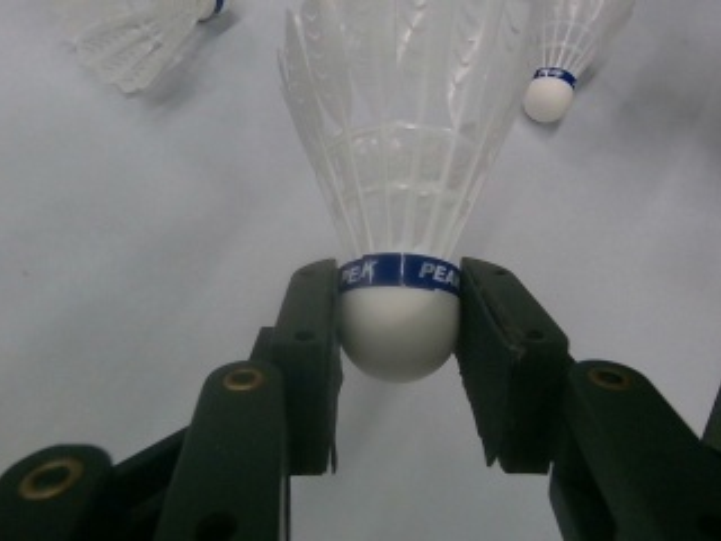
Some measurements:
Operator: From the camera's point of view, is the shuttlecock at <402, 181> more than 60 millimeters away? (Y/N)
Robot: Y
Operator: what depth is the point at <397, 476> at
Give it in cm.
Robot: The range from the camera to the point at <397, 476> is 18.1 centimeters.
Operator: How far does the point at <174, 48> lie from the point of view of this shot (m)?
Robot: The distance between the lens and the point at <174, 48> is 0.221 meters.
